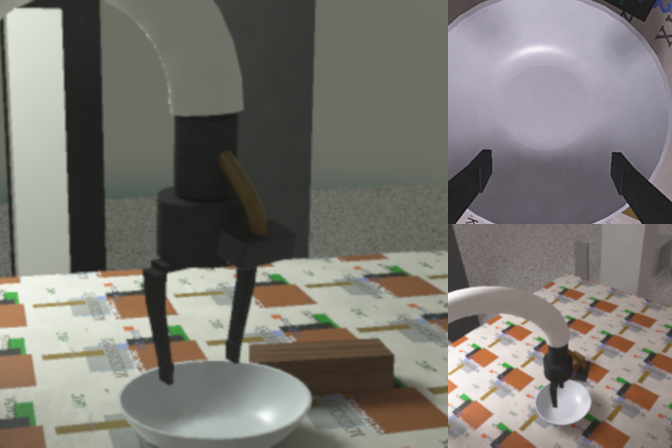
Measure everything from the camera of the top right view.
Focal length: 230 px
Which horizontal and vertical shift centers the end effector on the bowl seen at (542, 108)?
0.9 cm left and 1.6 cm up.
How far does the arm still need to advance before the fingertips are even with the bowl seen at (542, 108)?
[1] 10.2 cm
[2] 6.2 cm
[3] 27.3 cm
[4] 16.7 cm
2
